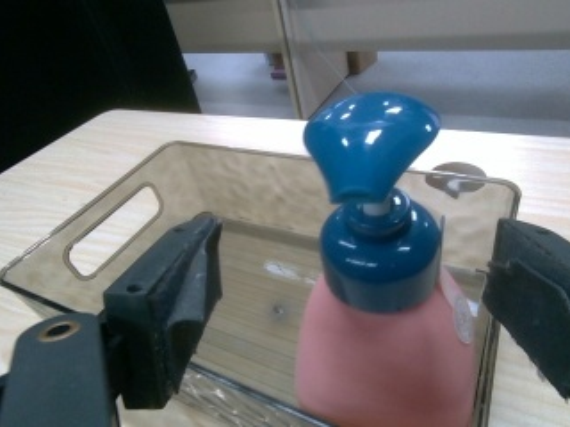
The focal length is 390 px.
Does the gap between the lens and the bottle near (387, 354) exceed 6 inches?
No.
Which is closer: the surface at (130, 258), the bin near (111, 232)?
surface at (130, 258)
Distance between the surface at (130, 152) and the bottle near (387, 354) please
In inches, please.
18.3
